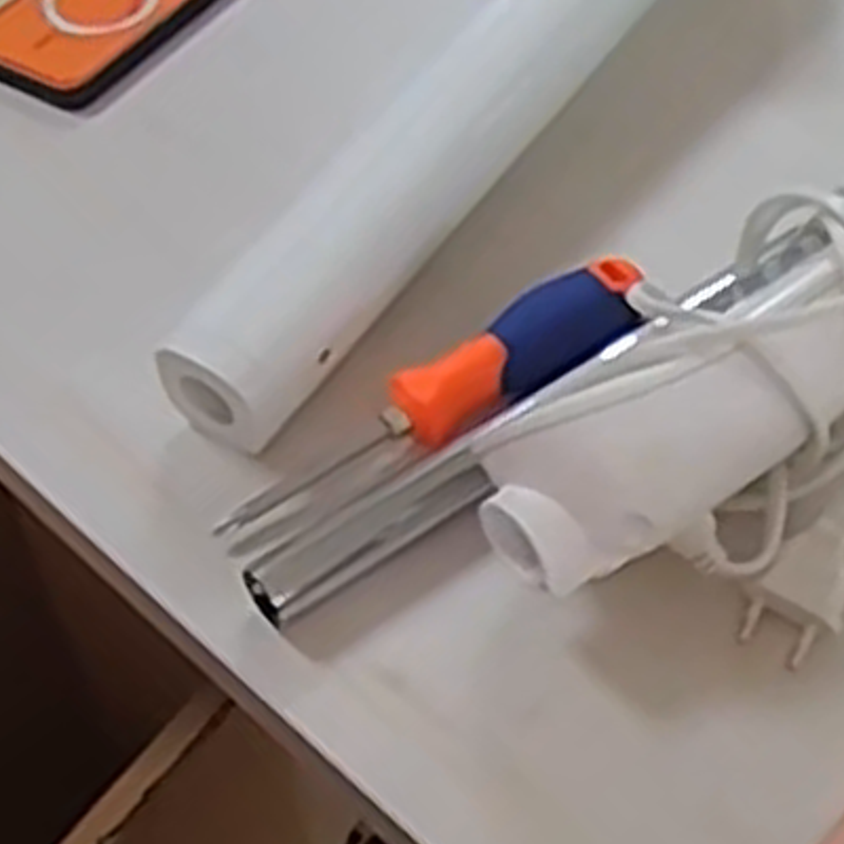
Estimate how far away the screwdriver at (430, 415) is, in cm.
54.8
